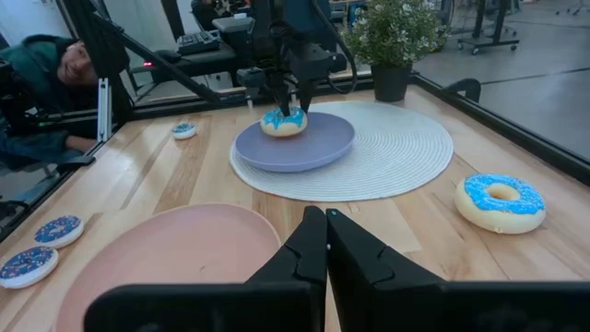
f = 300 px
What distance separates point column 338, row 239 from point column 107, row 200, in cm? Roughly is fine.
45 centimetres
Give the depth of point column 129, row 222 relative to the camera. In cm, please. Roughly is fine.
38 centimetres
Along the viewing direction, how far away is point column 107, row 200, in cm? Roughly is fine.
43 centimetres
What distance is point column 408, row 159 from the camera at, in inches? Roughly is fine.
17 inches
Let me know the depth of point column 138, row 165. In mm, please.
520 millimetres
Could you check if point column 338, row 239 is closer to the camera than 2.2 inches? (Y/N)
N
